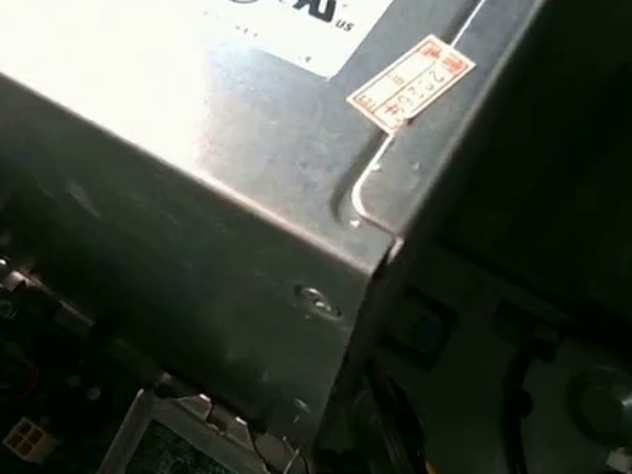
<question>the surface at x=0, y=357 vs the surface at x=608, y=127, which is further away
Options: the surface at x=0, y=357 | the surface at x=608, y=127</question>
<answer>the surface at x=0, y=357</answer>
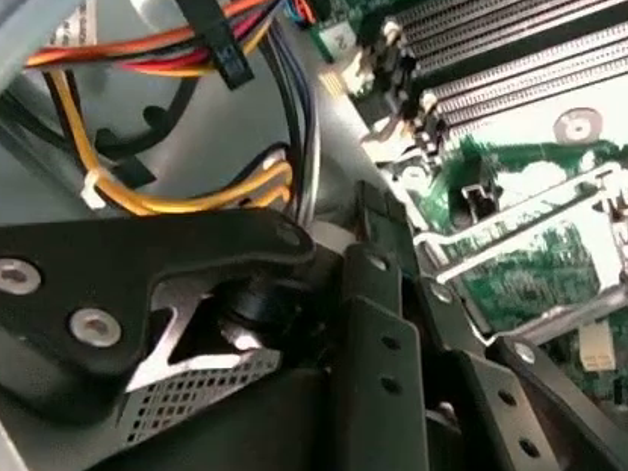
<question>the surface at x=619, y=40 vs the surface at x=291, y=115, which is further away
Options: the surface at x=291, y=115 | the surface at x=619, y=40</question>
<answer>the surface at x=291, y=115</answer>
